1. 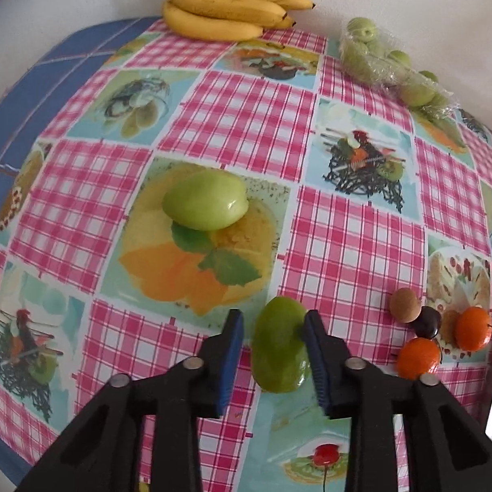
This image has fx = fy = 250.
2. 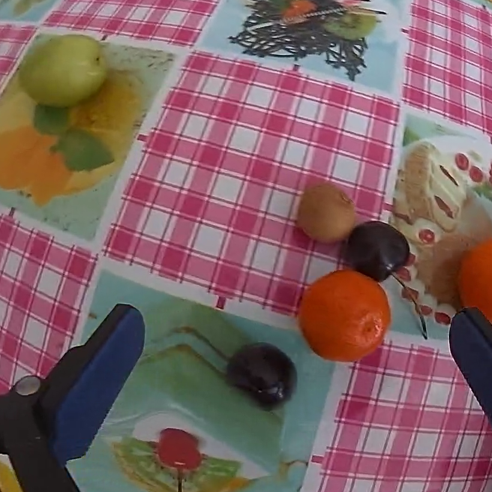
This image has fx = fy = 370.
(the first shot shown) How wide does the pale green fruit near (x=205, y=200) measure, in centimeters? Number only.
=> 5
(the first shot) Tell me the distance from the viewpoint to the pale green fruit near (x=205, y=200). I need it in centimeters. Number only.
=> 14
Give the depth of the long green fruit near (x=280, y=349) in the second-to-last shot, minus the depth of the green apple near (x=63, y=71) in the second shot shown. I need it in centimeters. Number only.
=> -3
